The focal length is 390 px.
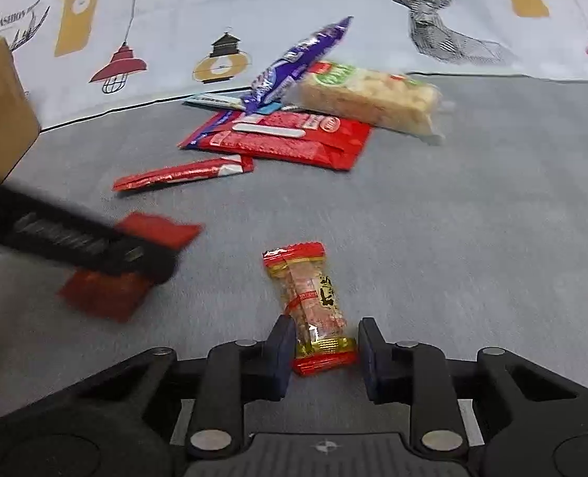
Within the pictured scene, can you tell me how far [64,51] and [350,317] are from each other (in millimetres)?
521

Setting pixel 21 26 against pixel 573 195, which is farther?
pixel 21 26

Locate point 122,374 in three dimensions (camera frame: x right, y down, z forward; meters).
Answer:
(-0.040, 0.031, 0.080)

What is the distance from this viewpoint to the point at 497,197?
0.223 meters

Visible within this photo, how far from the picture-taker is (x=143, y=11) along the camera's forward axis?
420mm

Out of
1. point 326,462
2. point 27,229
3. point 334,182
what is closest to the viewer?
point 326,462

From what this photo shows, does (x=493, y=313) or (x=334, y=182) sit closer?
(x=493, y=313)

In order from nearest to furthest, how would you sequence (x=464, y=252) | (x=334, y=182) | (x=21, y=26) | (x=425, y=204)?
(x=464, y=252)
(x=425, y=204)
(x=334, y=182)
(x=21, y=26)

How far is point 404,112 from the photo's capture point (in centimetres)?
26.7

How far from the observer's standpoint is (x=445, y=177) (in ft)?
0.794

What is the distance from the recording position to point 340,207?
23.6cm

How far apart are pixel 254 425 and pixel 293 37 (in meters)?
0.382

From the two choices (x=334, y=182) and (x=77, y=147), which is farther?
(x=77, y=147)

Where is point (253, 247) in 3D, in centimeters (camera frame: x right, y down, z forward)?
(-2.3, 0.5, 22.2)

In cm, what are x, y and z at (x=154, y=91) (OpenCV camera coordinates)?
(-15.5, -16.0, 39.1)

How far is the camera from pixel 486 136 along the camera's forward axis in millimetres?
267

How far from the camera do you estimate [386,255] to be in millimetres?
206

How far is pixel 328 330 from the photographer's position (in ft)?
0.495

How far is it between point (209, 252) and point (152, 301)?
0.143ft

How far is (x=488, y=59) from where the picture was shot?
0.357 metres

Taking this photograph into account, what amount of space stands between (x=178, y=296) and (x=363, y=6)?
378 mm

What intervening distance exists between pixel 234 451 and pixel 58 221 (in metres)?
0.098

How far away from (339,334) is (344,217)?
94mm
